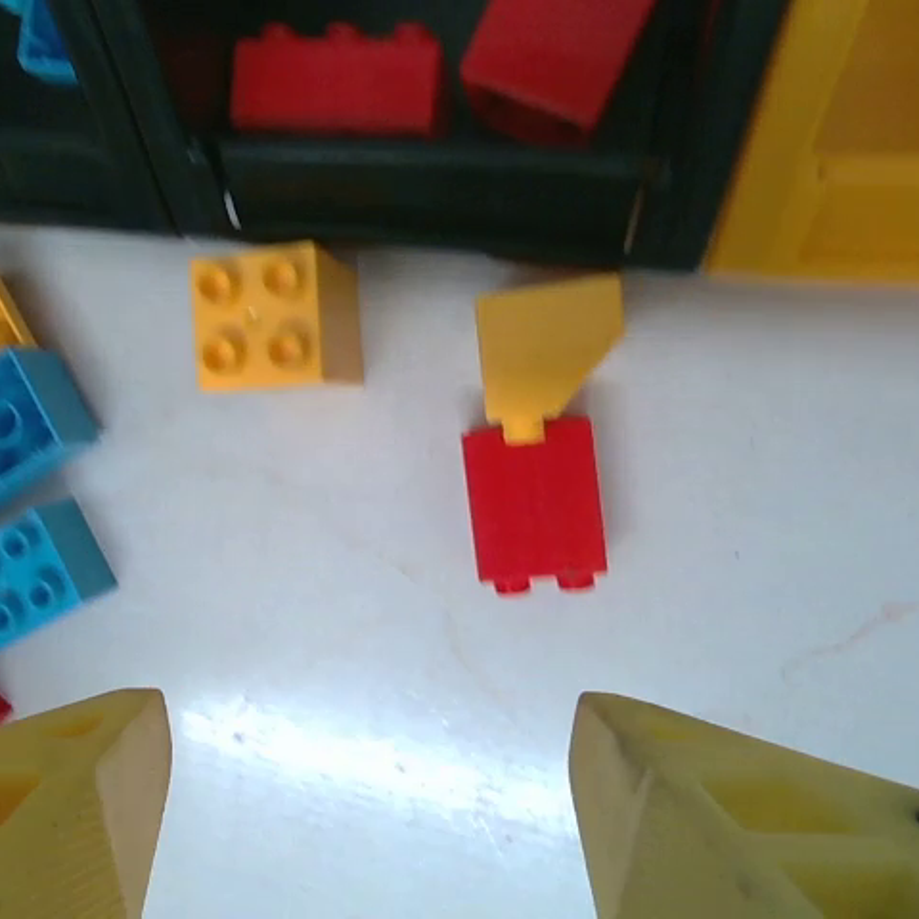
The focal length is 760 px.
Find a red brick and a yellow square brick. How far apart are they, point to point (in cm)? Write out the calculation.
Red brick: at (535, 502), depth ≈ 18.5 cm
Yellow square brick: at (272, 316), depth ≈ 17.3 cm
Difference in the image plane ≈ 7.7 cm
Depth difference = 18.5 − 17.3 = 1.2 cm
Distance = √(difference in the image plane² + depth difference²) = √(7.7² + 1.2²) = 7.8 cm
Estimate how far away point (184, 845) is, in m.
0.23
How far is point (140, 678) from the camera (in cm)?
23.4
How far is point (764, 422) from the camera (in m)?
0.18
